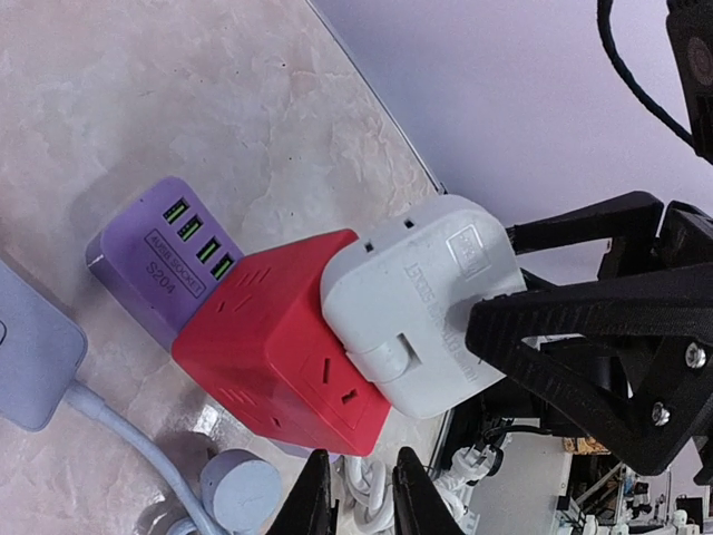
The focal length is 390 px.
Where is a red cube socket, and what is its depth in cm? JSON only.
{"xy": [259, 346], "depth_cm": 10.1}
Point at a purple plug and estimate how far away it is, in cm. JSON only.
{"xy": [164, 253], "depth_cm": 14.2}
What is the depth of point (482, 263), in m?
0.107
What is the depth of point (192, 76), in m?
0.194
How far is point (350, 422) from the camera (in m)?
0.119
